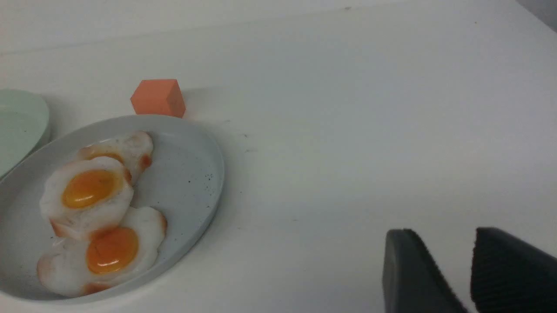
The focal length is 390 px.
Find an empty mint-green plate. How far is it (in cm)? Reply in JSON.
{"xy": [19, 122], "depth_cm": 41.1}
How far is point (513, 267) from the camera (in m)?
0.099
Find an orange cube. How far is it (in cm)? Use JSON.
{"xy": [157, 98], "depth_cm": 36.6}
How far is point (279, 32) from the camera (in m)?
0.509
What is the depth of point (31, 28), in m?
0.531
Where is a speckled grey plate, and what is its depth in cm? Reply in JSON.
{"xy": [191, 161], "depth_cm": 34.7}
